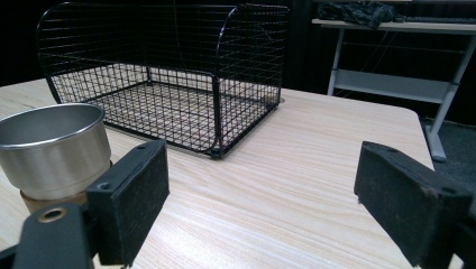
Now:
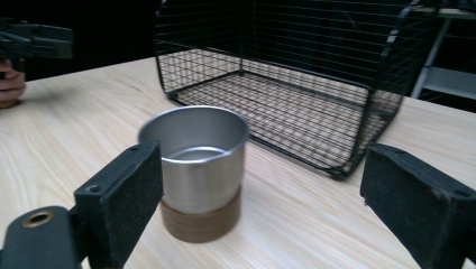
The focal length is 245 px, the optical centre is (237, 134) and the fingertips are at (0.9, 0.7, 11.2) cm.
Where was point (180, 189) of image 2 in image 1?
[38, 173]
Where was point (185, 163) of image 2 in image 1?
[36, 144]
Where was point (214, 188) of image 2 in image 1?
[76, 165]
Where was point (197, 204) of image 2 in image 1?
[59, 186]
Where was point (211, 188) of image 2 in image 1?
[72, 166]
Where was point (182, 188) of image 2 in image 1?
[40, 171]
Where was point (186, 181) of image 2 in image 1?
[43, 163]
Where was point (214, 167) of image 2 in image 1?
[70, 144]
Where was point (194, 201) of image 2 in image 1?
[56, 183]
